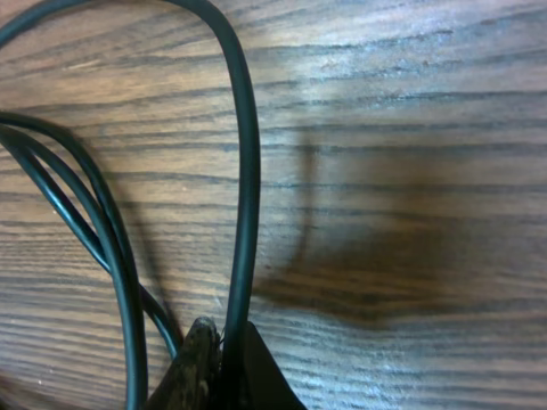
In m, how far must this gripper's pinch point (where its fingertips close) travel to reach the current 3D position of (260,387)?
0.035

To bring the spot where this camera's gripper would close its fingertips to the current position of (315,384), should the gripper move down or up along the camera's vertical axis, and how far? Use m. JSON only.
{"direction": "down", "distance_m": 0.020}

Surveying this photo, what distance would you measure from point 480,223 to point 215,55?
8.3 centimetres

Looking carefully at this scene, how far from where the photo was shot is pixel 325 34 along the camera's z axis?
98 millimetres

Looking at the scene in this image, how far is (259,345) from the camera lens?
0.251ft

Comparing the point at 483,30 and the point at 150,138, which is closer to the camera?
the point at 483,30

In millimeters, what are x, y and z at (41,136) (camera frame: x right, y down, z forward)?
(-81, -24, 121)

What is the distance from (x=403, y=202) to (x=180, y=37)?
0.257ft

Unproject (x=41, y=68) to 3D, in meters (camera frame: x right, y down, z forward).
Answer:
(-0.079, -0.047, 0.118)

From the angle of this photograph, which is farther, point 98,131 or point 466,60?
point 98,131

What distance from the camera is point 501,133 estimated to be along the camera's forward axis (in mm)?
93

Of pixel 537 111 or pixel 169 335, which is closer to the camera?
pixel 537 111

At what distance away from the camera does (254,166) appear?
0.282 feet

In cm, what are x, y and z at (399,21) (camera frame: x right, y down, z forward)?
(3.1, -4.5, 9.4)

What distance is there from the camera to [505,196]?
0.313ft

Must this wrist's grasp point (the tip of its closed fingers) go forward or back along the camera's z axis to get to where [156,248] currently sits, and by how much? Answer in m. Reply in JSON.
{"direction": "forward", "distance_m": 0.024}

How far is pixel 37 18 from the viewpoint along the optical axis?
0.114 meters

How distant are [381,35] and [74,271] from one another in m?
0.124

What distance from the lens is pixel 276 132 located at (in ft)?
0.343

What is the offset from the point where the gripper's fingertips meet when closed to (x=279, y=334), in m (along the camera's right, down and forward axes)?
(0.012, 0.005, 0.020)

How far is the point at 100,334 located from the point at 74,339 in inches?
0.52

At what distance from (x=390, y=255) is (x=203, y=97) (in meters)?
0.069

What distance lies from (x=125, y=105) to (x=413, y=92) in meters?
0.083

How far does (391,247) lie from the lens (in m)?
0.103

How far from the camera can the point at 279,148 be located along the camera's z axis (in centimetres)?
10.5
